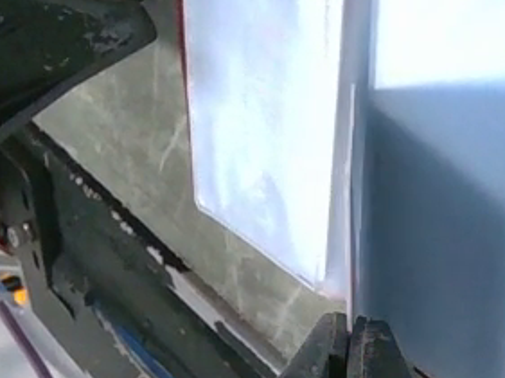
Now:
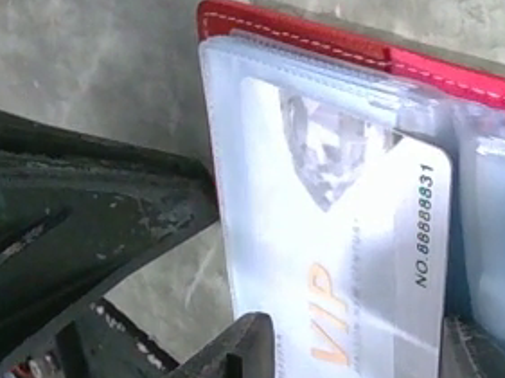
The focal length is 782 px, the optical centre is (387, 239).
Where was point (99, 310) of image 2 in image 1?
[78, 181]
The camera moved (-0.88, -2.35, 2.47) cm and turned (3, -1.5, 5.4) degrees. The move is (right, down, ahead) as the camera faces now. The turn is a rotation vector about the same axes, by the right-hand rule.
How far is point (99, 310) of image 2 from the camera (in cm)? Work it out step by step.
In image 1: (78, 181)
Lens distortion: small
With the camera's turn undone = (78, 181) rotated by (-3, 1.5, -5.4) degrees = (100, 250)
Shift in y = 250 - 310 = -60 px
Pixels from centre = 250 - 239 = 11 px
Depth = (focal length × move down - pixels from centre × move ahead) / shift = (782 × (-2.35) - 11 × 2.47) / (-60) = (-1837.7 - 27.17) / (-60) = -1864.87 / (-60) = 31.1 cm
